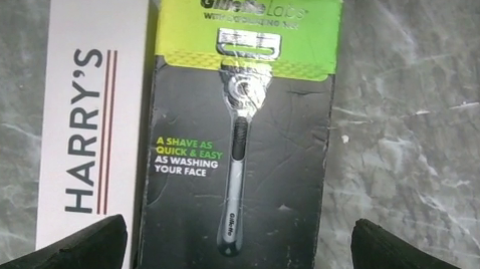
the white box at pixel (102,31) L-R distance from jaws (centimetres): 8.0 left
forward gripper travel left to the white box at pixel (102,31) (centimetres): 12.8
